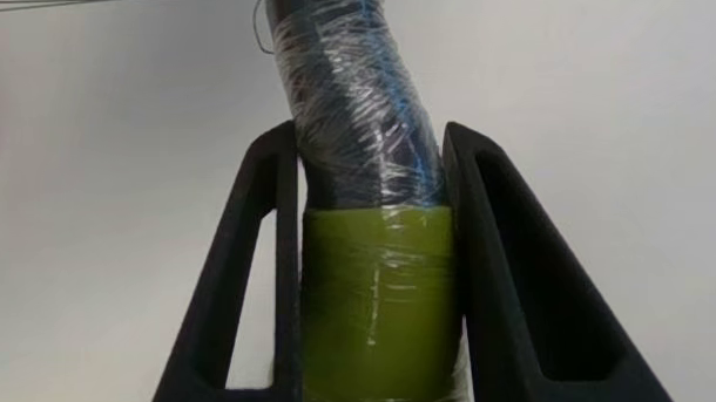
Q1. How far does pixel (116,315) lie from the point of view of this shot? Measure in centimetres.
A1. 21.5 centimetres

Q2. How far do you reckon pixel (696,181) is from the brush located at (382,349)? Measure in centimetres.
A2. 17.0 centimetres

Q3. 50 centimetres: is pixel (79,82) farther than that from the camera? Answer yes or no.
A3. no

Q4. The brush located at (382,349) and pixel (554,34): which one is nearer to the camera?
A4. the brush located at (382,349)

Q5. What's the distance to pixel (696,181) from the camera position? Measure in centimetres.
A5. 23.9 centimetres

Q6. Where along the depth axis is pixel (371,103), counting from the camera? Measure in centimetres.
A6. 11.2 centimetres

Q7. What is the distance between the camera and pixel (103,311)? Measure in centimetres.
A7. 21.5 centimetres

